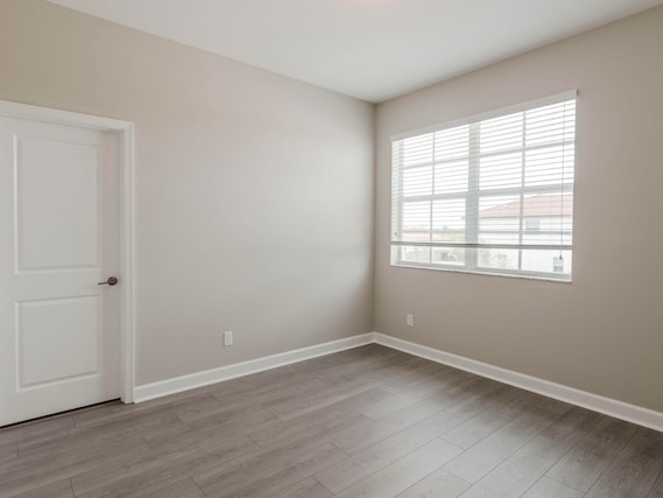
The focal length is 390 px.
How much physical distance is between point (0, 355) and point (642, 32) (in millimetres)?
4845

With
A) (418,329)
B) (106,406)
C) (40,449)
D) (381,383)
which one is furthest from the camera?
(418,329)

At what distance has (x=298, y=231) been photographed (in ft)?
13.1

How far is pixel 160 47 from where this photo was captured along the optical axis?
3.05 meters

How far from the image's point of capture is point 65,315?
279 centimetres

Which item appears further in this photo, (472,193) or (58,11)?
(472,193)

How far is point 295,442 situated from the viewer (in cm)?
248

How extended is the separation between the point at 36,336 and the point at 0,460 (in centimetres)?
78

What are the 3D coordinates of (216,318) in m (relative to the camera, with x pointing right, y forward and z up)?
(-1.02, 3.45, -0.62)

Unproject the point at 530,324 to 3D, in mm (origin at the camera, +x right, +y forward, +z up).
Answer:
(1679, 3337, -639)

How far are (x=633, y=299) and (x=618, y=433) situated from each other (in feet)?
2.99

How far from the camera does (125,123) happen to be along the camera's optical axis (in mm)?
2900

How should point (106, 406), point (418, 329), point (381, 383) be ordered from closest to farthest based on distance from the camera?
point (106, 406)
point (381, 383)
point (418, 329)

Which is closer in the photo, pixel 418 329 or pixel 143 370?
pixel 143 370

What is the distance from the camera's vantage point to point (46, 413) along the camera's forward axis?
2.72 meters

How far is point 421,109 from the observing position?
4.17 m

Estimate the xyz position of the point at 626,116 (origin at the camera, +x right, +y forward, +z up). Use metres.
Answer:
(2.08, 2.81, 0.94)

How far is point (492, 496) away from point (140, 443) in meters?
2.05

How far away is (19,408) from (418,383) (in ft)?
9.88

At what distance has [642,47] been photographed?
2732mm

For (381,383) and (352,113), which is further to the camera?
(352,113)

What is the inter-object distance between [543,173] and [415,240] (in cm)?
144

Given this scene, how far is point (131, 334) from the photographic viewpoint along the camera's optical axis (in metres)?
2.99
